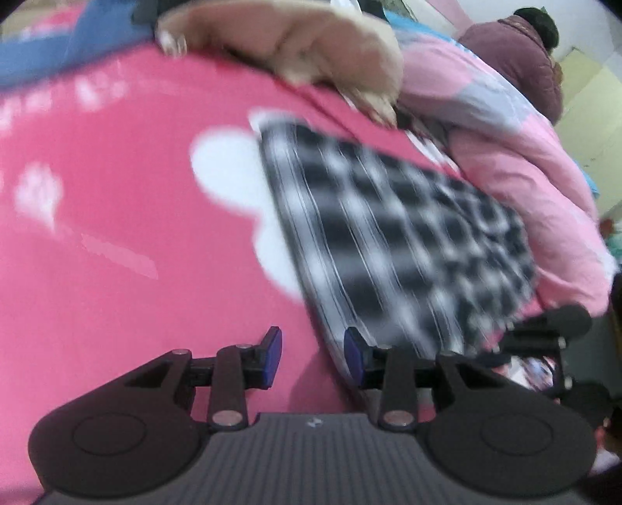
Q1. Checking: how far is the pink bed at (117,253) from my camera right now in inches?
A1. About 5.4 in from the camera.

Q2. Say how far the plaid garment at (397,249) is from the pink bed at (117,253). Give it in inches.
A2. About 8.2 in, straight-line.

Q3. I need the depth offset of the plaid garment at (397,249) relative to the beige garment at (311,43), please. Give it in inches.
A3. Roughly -4.0 in.

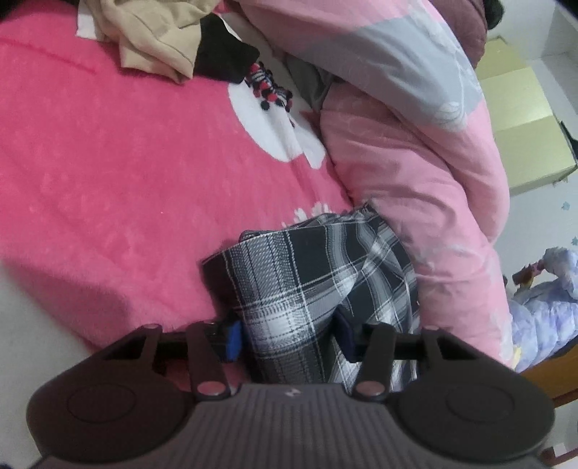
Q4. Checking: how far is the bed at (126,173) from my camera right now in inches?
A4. About 4.4 in from the camera.

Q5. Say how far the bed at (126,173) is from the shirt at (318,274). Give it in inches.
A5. About 4.4 in, straight-line.

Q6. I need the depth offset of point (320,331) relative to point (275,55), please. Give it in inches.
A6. Roughly -5.7 in.

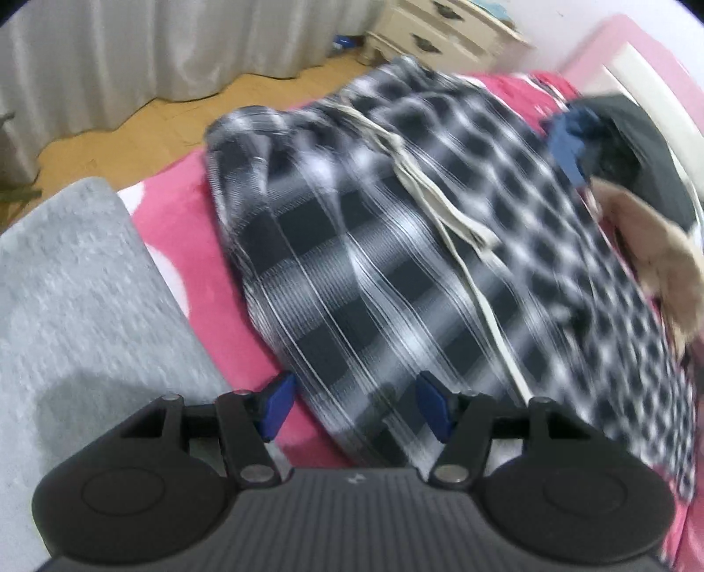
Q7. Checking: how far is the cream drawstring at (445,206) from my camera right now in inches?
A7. About 9.1 in from the camera.

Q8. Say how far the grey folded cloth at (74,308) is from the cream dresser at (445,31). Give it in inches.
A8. About 55.8 in, straight-line.

